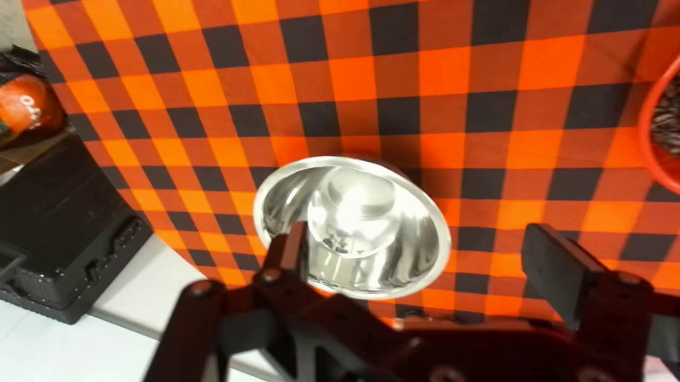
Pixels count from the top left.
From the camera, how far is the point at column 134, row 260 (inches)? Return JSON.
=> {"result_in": 65.6}
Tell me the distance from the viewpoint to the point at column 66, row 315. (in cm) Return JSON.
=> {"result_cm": 136.3}
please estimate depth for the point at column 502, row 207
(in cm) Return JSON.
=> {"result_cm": 41.5}
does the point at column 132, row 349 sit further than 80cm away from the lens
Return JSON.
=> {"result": true}
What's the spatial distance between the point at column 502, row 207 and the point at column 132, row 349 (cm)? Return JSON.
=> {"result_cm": 146.1}
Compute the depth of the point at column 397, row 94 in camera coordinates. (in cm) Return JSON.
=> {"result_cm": 36.4}
